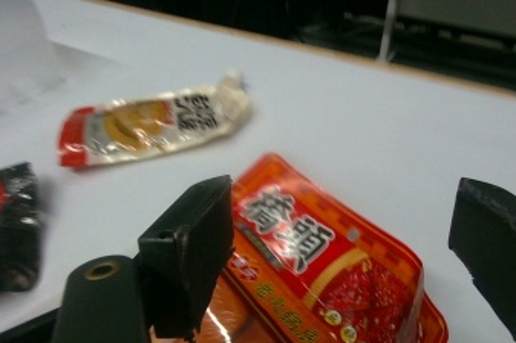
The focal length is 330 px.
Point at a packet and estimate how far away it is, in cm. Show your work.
Position in the image: (126, 130)
Endpoints: (59, 146), (248, 101)
Apparent size = √((248 − 59)² + (146 − 101)²) = 194 px
True size ≈ 15.9 cm
Depth = focal length × true size ÷ apparent size = 330 × 15.9 ÷ 194 = 27.0 cm
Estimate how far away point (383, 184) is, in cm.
26.2
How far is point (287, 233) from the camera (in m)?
0.211
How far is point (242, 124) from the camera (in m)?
0.314
